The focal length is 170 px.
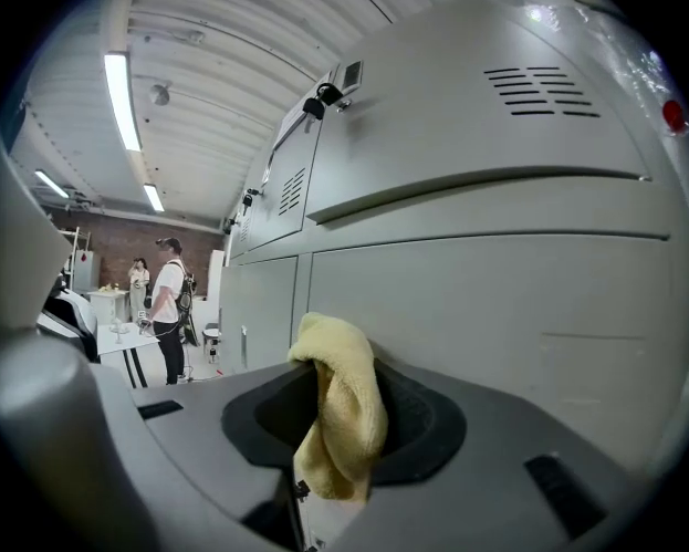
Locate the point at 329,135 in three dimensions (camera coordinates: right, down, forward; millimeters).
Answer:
(-18, -164, 162)

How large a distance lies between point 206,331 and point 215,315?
1196 millimetres

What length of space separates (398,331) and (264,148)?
68.0 cm

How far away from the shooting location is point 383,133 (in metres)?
0.111

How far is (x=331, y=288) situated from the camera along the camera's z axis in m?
0.147

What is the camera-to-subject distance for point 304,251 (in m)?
0.185

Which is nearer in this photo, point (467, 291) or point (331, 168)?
point (467, 291)

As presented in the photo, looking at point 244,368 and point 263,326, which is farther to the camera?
point 244,368

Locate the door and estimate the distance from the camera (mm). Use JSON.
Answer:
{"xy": [499, 305], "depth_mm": 62}

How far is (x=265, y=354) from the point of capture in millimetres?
242

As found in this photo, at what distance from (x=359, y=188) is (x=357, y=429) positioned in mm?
158

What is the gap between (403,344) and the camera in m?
0.096

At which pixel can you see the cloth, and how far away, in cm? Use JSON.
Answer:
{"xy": [342, 414], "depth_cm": 7.5}

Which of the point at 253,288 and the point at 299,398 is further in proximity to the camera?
the point at 253,288

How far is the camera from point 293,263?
0.199 meters

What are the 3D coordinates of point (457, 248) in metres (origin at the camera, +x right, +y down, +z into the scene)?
(0.061, -0.015, 0.080)

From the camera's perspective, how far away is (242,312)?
35.4 centimetres

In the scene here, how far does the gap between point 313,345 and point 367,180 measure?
12.0cm

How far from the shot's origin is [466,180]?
0.075m
